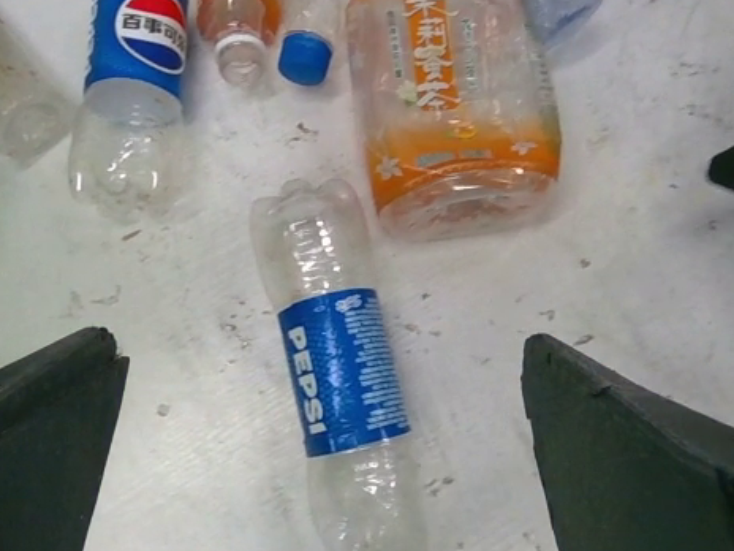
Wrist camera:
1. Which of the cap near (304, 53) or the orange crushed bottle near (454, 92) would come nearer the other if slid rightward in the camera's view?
the cap
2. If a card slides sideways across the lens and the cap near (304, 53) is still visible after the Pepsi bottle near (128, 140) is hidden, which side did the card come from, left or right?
left
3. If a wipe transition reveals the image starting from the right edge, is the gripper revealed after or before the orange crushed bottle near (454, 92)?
after
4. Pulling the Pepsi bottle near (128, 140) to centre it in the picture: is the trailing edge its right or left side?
left
